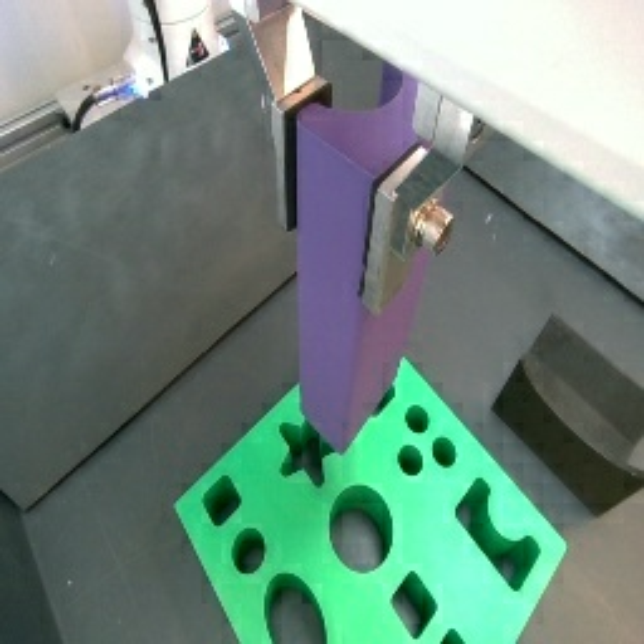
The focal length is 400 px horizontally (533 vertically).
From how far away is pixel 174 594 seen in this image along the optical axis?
342mm

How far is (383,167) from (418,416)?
0.944ft

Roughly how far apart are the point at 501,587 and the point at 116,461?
1.180 feet

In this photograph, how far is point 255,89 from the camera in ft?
1.350

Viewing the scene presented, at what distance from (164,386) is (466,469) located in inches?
12.22

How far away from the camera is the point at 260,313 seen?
1.576ft

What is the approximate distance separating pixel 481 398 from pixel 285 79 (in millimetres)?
375

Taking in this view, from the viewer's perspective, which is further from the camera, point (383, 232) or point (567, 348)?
point (567, 348)

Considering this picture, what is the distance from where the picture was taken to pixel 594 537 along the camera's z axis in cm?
36.5

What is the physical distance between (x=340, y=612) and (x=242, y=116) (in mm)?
360

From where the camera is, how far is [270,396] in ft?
1.409

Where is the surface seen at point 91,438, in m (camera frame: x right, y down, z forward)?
(-0.220, 0.085, 0.387)

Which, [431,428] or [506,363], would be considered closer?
[431,428]

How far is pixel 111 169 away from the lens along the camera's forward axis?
35.5 centimetres

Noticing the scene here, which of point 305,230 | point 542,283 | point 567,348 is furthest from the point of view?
point 542,283

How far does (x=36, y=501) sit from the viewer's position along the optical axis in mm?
373

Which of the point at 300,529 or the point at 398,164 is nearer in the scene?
the point at 398,164

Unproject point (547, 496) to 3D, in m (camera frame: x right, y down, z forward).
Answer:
(0.227, 0.126, 0.382)

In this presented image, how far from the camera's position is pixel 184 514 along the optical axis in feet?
1.063

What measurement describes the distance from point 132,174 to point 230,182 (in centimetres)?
9.7

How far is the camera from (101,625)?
1.084 feet

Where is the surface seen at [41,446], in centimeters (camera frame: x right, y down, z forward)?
(-25.2, 8.4, 36.0)

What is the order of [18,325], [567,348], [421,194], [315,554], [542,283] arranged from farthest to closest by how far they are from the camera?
[542,283] → [567,348] → [18,325] → [315,554] → [421,194]
